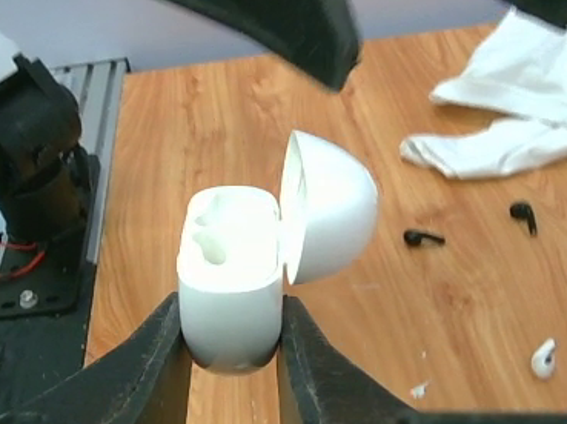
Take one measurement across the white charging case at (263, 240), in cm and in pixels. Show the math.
Actual size ≈ 4.8 cm
Edge pixels: (183, 335), (341, 149)
Size in pixels = √((341 - 183)² + (335 - 149)²) = 244 px
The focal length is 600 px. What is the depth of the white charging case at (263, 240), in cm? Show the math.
Depth = focal length × actual size / size in pixels = 600 × 4.8 / 244 = 11.8 cm
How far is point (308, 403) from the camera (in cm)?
8.3
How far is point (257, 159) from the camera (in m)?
0.58
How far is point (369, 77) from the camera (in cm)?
66.9
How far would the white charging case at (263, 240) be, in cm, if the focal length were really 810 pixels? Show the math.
Depth = focal length × actual size / size in pixels = 810 × 4.8 / 244 = 15.9 cm
